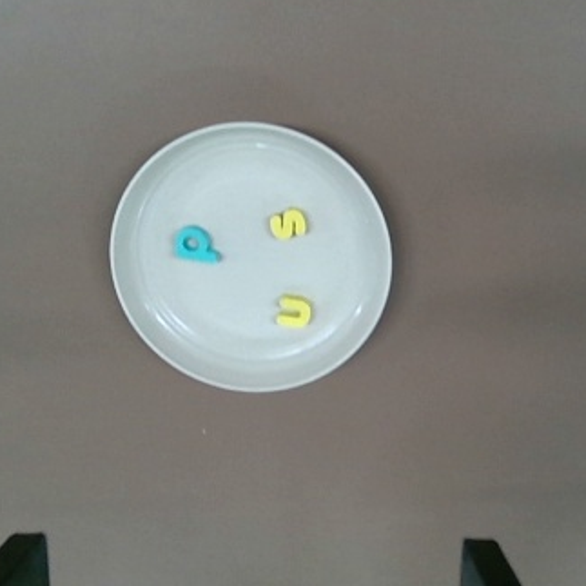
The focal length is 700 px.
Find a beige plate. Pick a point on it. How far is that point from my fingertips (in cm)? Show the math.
Where the fingertips would meet: at (261, 554), depth ≈ 16.4 cm
Beige plate: at (251, 347), depth ≈ 53.9 cm
Ahead = object depth - fingertip depth = 53.9 - 16.4 = 37.5 cm
Right of the fingertips ≈ -3.2 cm
Down from the fingertips ≈ -2.2 cm
Total distance = √(ahead² + right² + down²) = √(37.5² + (-3.2)² + (-2.2)²) = 37.7 cm
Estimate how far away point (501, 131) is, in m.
0.48
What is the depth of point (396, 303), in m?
0.53
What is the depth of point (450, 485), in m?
0.58
